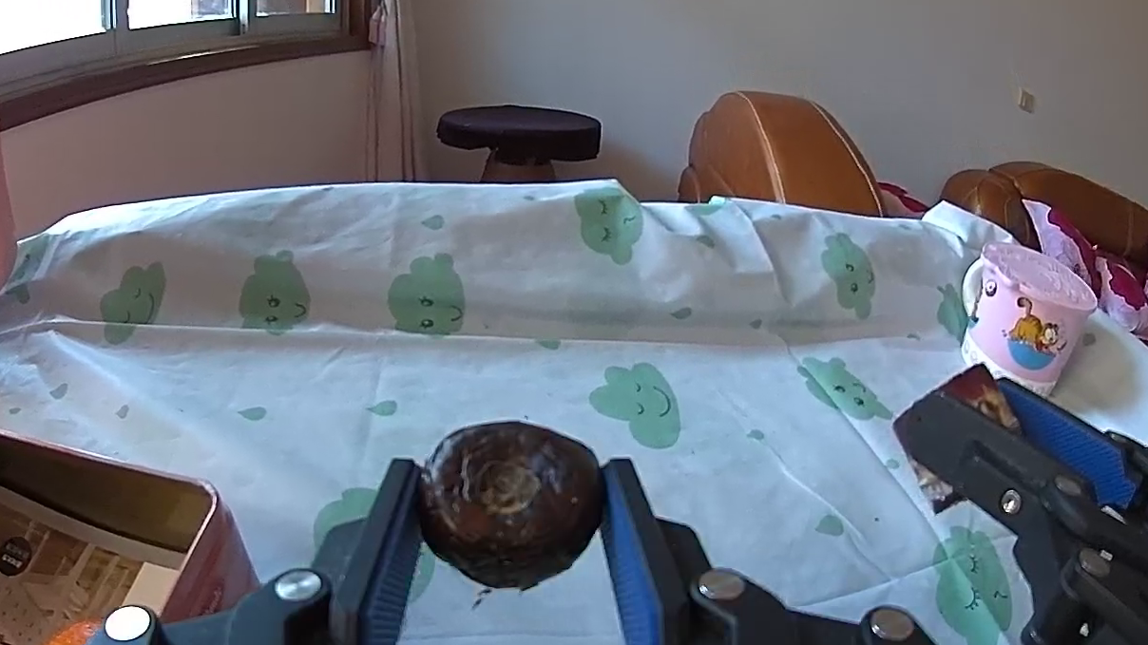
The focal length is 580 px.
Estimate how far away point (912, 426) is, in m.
0.116
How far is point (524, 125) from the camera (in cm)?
192.4
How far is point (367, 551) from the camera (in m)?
0.086
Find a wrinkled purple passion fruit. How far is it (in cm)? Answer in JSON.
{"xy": [513, 500], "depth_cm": 10.5}
